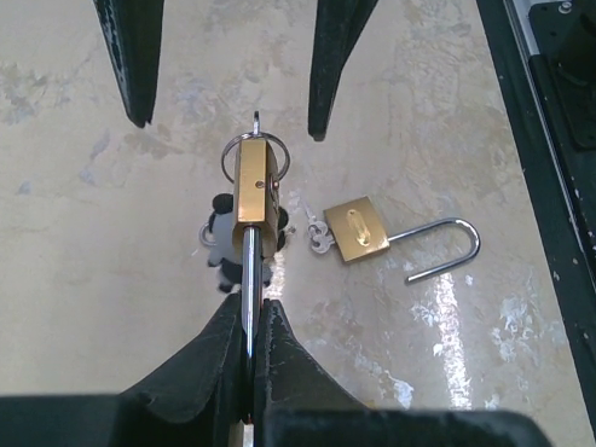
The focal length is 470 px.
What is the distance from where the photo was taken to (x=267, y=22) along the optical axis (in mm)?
588

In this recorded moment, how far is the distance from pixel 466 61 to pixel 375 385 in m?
0.374

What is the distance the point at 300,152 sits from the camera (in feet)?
1.632

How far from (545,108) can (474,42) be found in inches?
4.54

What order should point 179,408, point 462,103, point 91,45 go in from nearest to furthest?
point 179,408 < point 462,103 < point 91,45

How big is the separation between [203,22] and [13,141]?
27.2 cm

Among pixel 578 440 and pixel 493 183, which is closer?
pixel 578 440

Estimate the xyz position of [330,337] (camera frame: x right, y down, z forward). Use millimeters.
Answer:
(28, 99, 409)

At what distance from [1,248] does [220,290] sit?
238 millimetres

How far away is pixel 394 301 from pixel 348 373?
76mm

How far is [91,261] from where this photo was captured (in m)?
0.457

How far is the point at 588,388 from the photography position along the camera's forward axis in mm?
381

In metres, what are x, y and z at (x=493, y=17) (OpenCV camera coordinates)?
(0.233, -0.245, 0.569)

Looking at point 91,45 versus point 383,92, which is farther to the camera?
point 91,45

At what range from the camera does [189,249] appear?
1.495 feet

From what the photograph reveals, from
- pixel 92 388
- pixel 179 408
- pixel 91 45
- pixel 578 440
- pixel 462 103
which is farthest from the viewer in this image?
pixel 91 45

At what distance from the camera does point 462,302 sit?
0.417 meters

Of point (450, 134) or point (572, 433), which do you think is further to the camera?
point (450, 134)

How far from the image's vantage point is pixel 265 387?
0.080 m

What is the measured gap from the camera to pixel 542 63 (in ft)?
1.709

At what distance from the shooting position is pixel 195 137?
51.6cm

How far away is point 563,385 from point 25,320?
47.7 cm

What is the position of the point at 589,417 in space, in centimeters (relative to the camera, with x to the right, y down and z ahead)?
(22.9, 15.2, 37.2)
